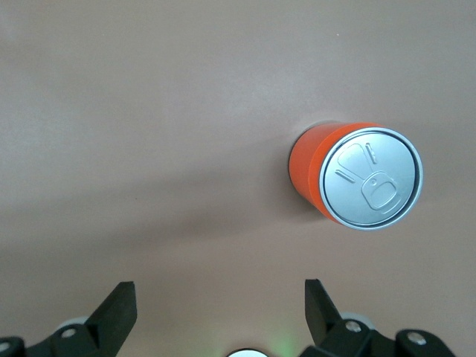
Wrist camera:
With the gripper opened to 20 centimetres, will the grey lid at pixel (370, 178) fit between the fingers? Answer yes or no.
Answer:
Yes.
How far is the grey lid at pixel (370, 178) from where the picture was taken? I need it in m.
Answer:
0.451 metres.
